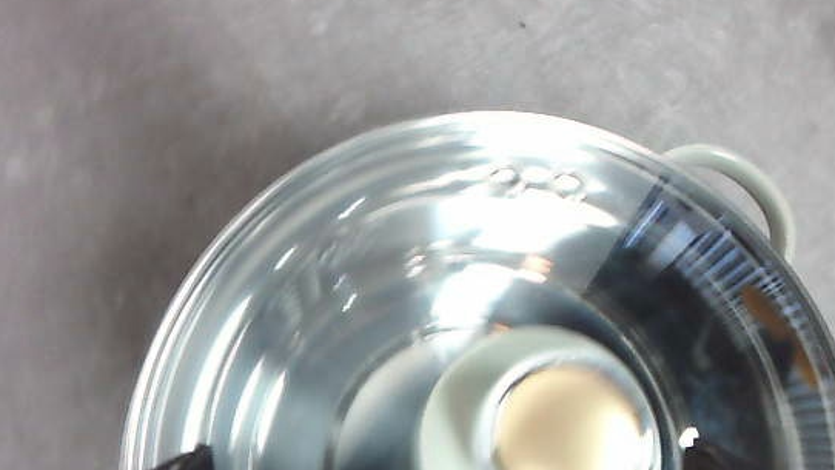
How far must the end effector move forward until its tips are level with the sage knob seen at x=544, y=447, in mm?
40 mm forward.
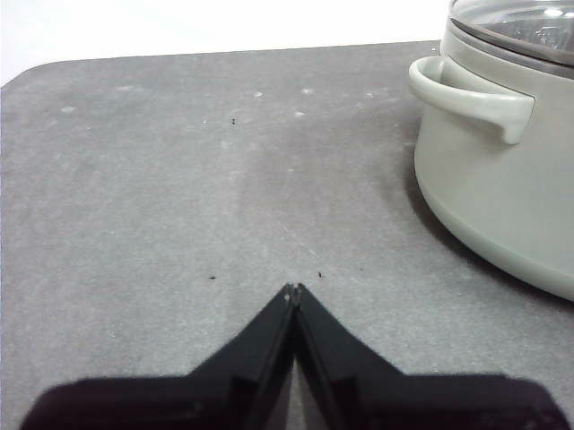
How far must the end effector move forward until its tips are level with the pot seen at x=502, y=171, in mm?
96 mm forward.
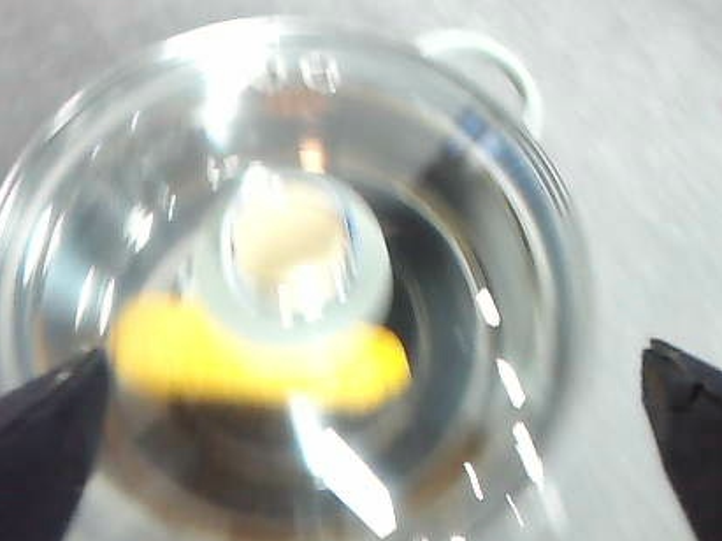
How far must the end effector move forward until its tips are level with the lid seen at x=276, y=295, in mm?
117 mm forward.
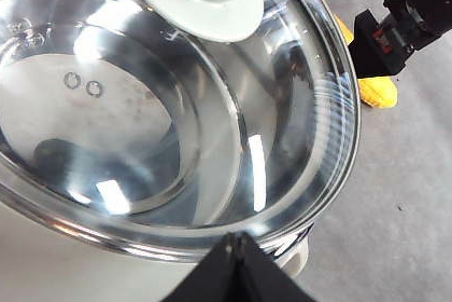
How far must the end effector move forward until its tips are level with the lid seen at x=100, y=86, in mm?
193 mm forward.
